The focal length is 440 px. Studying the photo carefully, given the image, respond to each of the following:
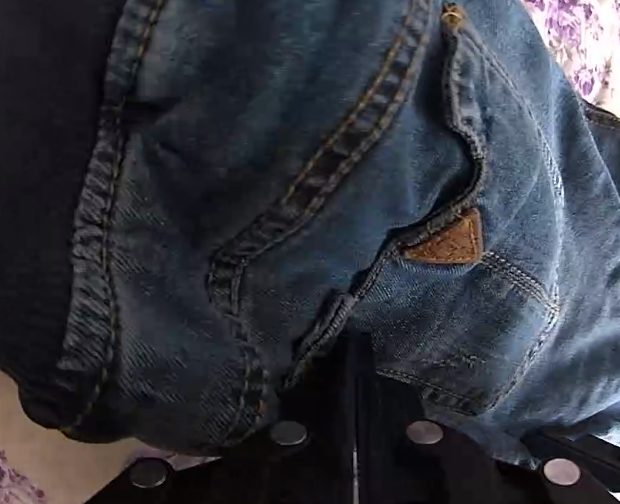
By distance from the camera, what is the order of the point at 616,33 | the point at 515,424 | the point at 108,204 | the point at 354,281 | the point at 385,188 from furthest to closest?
the point at 616,33
the point at 515,424
the point at 354,281
the point at 385,188
the point at 108,204

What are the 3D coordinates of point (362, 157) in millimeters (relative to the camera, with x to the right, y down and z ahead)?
(9, -17, 79)

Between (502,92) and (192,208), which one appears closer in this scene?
(192,208)

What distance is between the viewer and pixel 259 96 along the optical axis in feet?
0.22

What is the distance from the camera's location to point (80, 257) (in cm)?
6.4

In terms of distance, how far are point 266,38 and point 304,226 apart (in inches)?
1.47

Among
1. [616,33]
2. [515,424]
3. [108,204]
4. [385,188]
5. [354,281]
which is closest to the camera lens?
[108,204]

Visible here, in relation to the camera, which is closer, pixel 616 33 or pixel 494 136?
pixel 494 136

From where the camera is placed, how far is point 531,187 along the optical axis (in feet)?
0.38

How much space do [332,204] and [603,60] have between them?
0.708 feet

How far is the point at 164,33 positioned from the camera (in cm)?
5.9

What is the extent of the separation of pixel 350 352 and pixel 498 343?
58 mm

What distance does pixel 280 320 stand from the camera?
101 millimetres

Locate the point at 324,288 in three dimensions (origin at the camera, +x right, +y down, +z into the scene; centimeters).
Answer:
(0.3, 0.9, 10.4)

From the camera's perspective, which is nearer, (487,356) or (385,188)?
(385,188)

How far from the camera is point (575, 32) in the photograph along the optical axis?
17.7 centimetres

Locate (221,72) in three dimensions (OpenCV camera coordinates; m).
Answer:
(-0.014, -0.028, 0.064)

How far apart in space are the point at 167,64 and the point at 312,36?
0.078 ft

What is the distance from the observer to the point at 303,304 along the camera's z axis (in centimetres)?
10.3

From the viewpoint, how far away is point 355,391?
0.09 m

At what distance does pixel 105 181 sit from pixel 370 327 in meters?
0.08

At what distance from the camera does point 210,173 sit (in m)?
0.07
